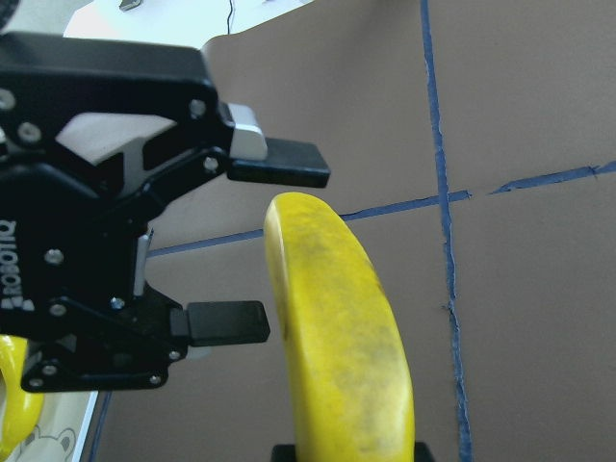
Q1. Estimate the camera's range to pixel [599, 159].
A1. 38.2 cm.

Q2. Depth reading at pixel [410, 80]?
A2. 52.3 cm.

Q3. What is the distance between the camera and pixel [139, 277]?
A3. 17.0 cm.

